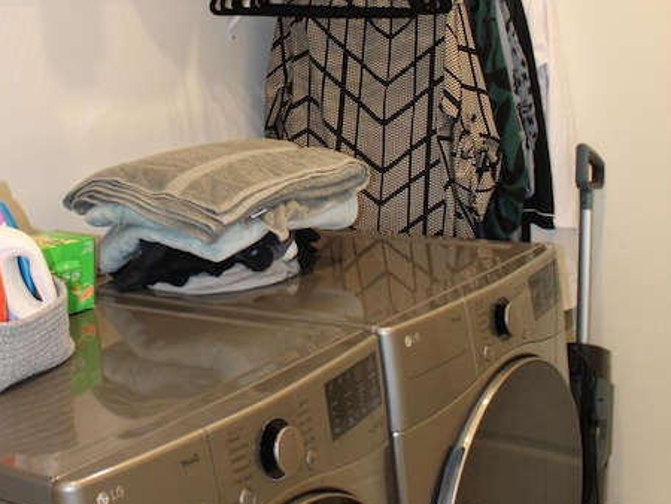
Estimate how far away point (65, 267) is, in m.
1.749
